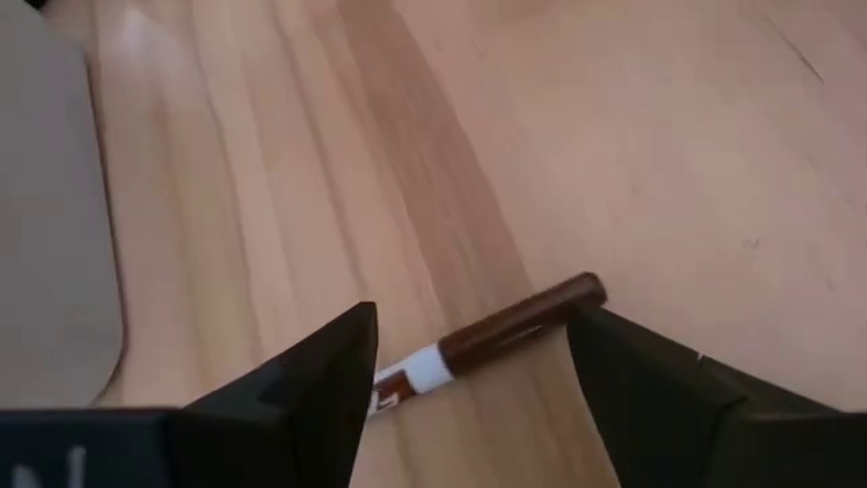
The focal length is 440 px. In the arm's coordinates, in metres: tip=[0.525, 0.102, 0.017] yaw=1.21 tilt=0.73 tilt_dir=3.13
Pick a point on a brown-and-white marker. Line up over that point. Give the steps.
Brown-and-white marker: at (495, 336)
Going straight down, the gripper lands at: (485, 329)
Gap right in the image ~ 0.003 m
Gap up in the image ~ -0.001 m
Image right, in the arm's axes = (cos(yaw), sin(yaw)) = (cos(1.21), sin(1.21)) = (0.353, 0.936)
Image up, in the arm's axes = (-sin(yaw), cos(yaw)) = (-0.936, 0.353)
Move = gap right * image right + gap up * image up = 0.003 * (0.353, 0.936) + (-0.001) * (-0.936, 0.353) = (0.002, 0.002) m
Goal = tip + move = (0.525, 0.102) + (0.002, 0.002) = (0.527, 0.104) m
Length of the move = sqrt(0.002**2 + 0.002**2) = 0.003 m
Already lined up (within 0.02 m)? 0.003 < 0.02, so yes
